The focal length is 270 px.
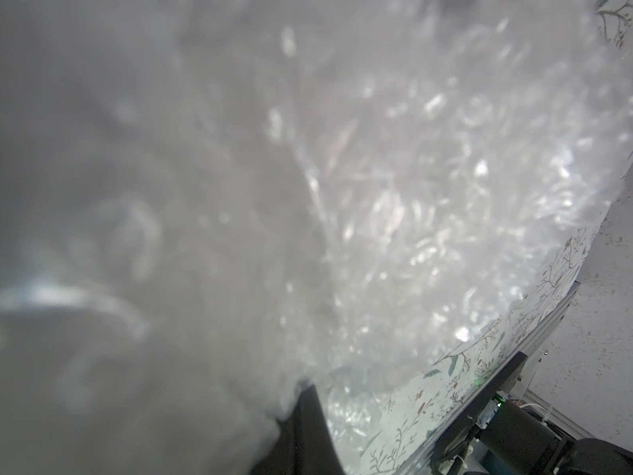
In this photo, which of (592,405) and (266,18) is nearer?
(266,18)

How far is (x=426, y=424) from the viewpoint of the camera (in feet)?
0.822

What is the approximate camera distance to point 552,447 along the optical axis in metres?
0.316

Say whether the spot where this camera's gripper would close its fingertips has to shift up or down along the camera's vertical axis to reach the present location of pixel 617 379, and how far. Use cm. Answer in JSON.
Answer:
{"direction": "down", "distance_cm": 18.4}

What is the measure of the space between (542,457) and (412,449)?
18.2cm

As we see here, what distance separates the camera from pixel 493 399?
1.150ft

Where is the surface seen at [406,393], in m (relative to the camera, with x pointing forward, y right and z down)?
(0.193, 0.063, 0.104)

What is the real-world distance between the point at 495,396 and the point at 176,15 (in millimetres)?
454

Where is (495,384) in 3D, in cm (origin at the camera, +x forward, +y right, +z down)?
(33.6, 21.8, 16.8)

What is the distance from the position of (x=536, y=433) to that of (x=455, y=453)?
9.8cm

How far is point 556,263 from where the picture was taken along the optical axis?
319 millimetres

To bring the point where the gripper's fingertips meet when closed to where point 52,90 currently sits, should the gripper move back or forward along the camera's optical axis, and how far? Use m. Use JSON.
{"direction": "back", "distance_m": 0.055}

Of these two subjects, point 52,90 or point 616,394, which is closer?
point 52,90

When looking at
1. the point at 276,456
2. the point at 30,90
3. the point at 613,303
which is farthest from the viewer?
the point at 613,303

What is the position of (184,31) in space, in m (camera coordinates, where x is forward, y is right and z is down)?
(0.046, -0.023, -0.034)

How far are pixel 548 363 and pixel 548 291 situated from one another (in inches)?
13.56

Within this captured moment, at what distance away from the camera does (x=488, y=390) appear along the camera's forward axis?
33.0 cm

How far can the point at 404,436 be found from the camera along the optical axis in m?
0.223

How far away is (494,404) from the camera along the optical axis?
34.9cm

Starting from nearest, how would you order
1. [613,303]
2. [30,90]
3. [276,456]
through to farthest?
[30,90] < [276,456] < [613,303]

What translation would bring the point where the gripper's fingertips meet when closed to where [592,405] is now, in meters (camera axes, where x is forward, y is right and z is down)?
(0.445, 0.533, 0.250)

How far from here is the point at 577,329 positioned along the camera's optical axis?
20.62 inches

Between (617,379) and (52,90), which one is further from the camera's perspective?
(617,379)

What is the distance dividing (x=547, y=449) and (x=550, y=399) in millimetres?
380

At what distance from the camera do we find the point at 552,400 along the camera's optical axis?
0.594 meters

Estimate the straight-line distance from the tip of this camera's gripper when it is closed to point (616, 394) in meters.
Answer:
0.712

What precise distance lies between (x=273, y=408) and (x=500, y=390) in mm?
372
